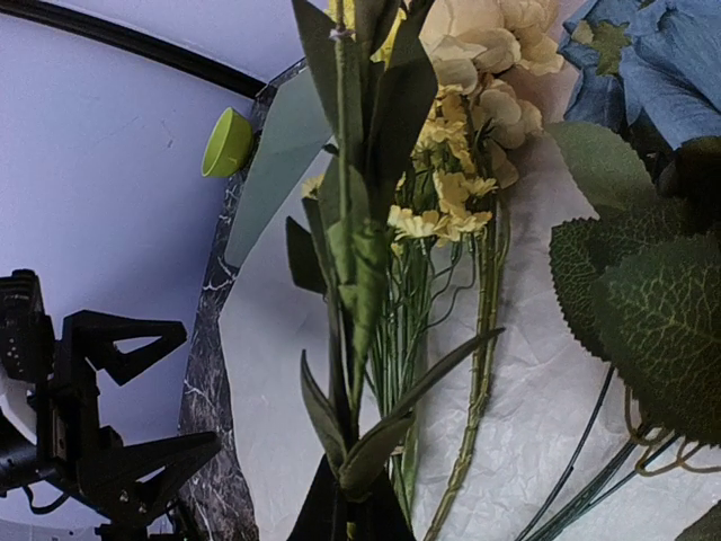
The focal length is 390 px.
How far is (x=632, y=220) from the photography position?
0.240ft

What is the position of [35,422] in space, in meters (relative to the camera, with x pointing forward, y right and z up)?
(0.158, -0.181, -0.087)

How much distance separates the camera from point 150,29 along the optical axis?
1.631ft

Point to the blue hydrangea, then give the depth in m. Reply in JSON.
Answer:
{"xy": [653, 68], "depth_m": 0.066}

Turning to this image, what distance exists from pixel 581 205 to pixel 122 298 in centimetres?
63.5

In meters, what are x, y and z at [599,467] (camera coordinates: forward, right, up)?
(0.123, 0.104, -0.081)

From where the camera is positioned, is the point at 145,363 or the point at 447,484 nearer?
the point at 447,484

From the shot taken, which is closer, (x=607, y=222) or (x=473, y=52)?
(x=607, y=222)

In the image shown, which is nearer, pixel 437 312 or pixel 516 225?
pixel 516 225

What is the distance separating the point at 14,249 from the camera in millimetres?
447

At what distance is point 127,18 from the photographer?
1.526 ft

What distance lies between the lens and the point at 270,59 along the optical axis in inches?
22.71

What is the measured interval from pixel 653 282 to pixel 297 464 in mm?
305

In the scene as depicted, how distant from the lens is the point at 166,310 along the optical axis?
0.61 meters

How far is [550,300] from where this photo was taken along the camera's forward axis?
160 millimetres

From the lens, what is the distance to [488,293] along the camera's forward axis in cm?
18.3

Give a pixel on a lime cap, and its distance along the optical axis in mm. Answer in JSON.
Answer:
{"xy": [225, 141], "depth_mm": 507}

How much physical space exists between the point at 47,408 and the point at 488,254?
25.6cm

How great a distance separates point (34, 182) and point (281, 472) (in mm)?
564
